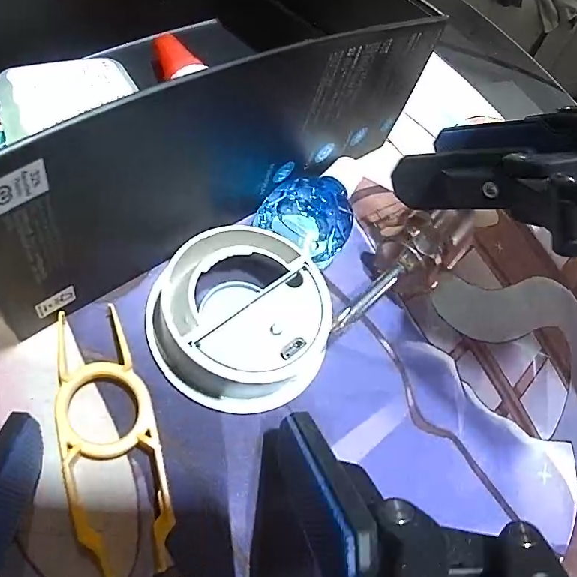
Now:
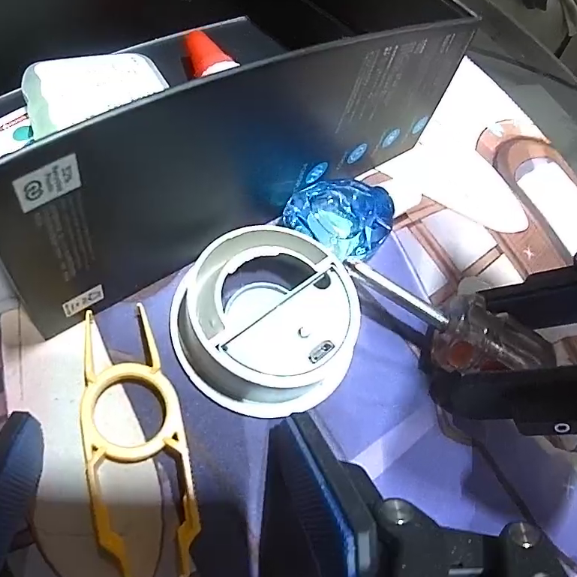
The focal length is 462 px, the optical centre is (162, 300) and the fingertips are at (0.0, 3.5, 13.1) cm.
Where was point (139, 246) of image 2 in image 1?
[110, 247]
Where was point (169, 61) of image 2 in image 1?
[139, 65]
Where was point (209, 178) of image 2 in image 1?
[179, 180]
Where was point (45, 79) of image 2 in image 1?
[17, 85]
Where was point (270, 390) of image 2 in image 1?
[244, 386]
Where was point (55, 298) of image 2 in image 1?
[28, 300]
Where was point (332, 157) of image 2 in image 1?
[299, 157]
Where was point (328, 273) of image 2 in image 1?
[300, 272]
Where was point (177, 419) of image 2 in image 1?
[150, 416]
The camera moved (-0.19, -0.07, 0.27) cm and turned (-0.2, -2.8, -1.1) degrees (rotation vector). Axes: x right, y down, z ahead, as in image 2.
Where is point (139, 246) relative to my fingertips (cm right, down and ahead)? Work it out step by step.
Same point in image 1: (110, 247)
Lens distortion: small
Without the rotation = (110, 247) rotated by (0.2, 2.8, 1.1) degrees = (134, 245)
Parallax in x = 134 - 139 = -5 px, too small to triangulate
Depth ≈ 12.1 cm
Right of the camera = (x - centre x) · depth / focal length = (139 - 162) · 12.1 / 462 = -0.6 cm
Down from the camera = (y - centre y) · depth / focal length = (246 - 300) · 12.1 / 462 = -1.4 cm
From the fingertips = (right, down, depth) - fingertips = (-0.6, -1.4, 12.1) - (0.0, 3.5, 13.1) = (-0.6, -4.9, -1.0) cm
Between the fingers? no
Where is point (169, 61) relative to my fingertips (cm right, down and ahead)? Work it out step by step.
Same point in image 1: (139, 65)
Lens distortion: too large to triangulate
Depth ≈ 18.9 cm
Right of the camera ≈ 0.3 cm
Down from the camera ≈ -10.8 cm
From the fingertips = (right, down, depth) - fingertips = (0.3, -10.8, 18.9) - (0.0, 3.5, 13.1) = (0.3, -14.3, 5.8) cm
Between the fingers? no
